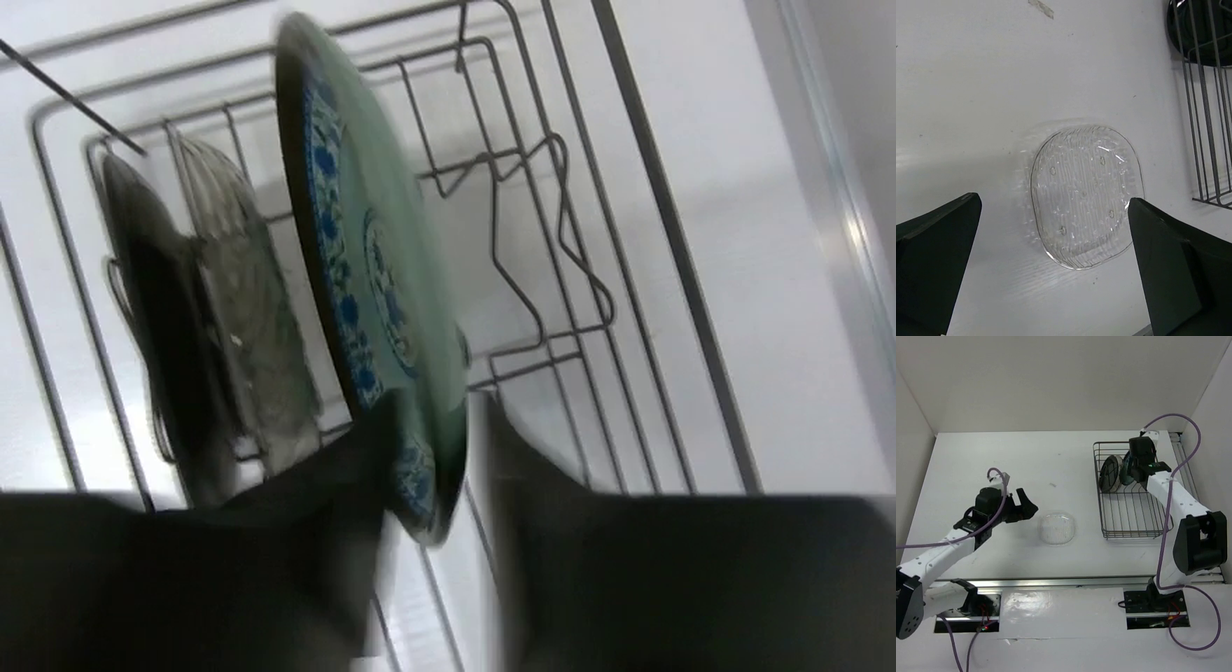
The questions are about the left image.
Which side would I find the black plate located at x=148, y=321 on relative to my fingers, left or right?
Left.

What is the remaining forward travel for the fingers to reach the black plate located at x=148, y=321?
1.7 centimetres.

